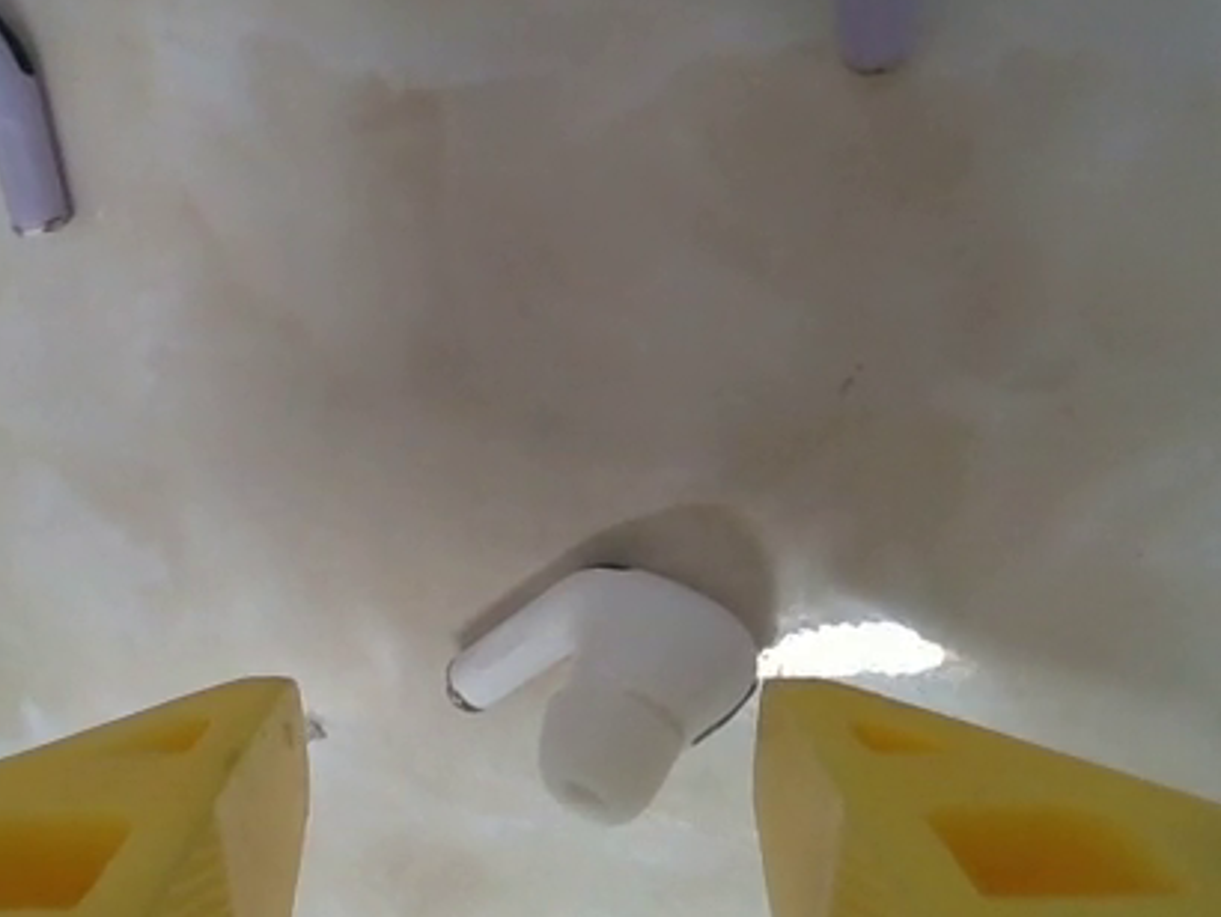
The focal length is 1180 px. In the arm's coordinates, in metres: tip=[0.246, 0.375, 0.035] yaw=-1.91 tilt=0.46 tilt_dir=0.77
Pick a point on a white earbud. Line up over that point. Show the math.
White earbud: pixel (614, 677)
Going straight down, the gripper lands at: (614, 620)
Offset right in the picture ≈ 0.001 m
Offset up in the picture ≈ -0.004 m
Picture right, in the arm's axes = (cos(yaw), sin(yaw)) = (cos(-1.91), sin(-1.91)) = (-0.333, -0.943)
Picture up, in the arm's axes = (-sin(yaw), cos(yaw)) = (0.943, -0.333)
Move = offset right × picture right + offset up × picture up = 0.001 × (-0.333, -0.943) + (-0.004) × (0.943, -0.333) = (-0.004, 0.000) m
Target = tip + move = (0.246, 0.375) + (-0.004, 0.000) = (0.242, 0.375) m
Distance to move = √((-0.004)² + 0.000²) = 0.004 m
Lined up to begin with (within 0.02 m)? 0.004 < 0.02, so yes
